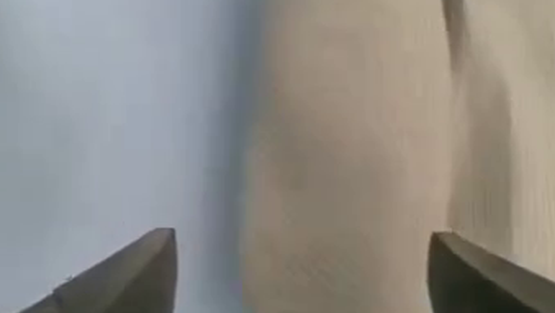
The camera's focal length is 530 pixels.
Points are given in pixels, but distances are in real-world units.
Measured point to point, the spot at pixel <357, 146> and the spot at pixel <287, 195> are 27 mm apart.
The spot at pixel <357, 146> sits 169 mm from the camera.
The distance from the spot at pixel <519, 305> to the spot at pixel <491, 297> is 7 mm.
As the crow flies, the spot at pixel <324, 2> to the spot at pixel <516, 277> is 121 mm.
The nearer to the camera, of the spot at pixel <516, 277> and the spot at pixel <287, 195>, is the spot at pixel <516, 277>.
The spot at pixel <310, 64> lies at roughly 174 mm from the camera.
